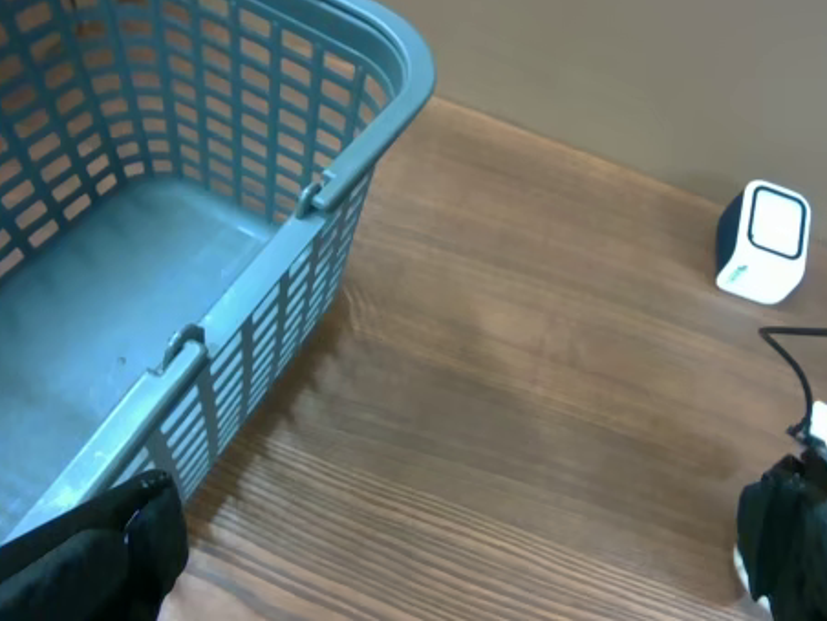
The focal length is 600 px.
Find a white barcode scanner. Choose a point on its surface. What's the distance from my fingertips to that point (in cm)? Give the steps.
Where the fingertips would meet: pixel (467, 502), depth ≈ 9.5 cm
White barcode scanner: pixel (765, 224), depth ≈ 70.2 cm
Forward = object depth - fingertip depth = 70.2 - 9.5 = 60.7 cm
Right of the fingertips ≈ 34.8 cm
Down from the fingertips ≈ -11.4 cm
Distance = √(forward² + right² + down²) = √(60.7² + 34.8² + (-11.4)²) = 70.9 cm
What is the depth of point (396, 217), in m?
0.669
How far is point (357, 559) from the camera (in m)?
0.467
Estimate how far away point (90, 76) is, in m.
0.483
